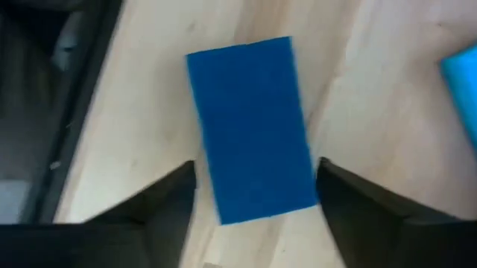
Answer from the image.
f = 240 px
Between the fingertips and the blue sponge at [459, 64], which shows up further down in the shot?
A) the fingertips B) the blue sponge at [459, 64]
A
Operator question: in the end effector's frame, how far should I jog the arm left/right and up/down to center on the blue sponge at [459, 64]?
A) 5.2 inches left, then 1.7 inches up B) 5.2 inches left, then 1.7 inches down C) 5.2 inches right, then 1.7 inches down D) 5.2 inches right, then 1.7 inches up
D
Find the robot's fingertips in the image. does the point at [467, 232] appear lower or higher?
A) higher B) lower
B
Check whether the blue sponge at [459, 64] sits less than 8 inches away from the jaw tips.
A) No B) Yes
B
